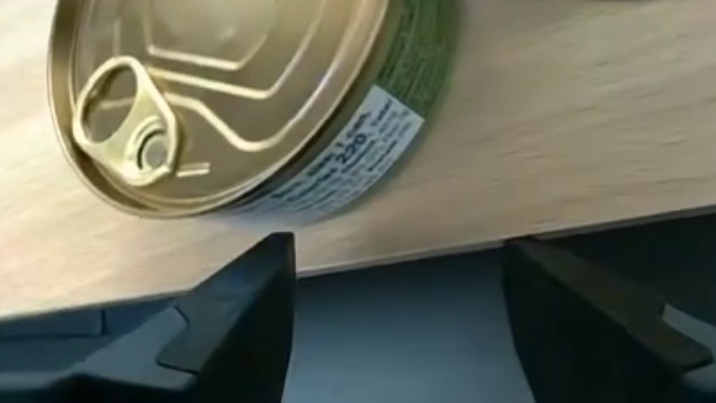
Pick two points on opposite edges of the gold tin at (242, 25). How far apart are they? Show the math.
Actual size ≈ 9.4 cm
Edges: (54, 23), (453, 28)
Apparent size = √((453 − 54)² + (28 − 23)²) = 399 px
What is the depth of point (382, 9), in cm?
9.6
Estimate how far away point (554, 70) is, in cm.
11.5
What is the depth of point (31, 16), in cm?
20.8
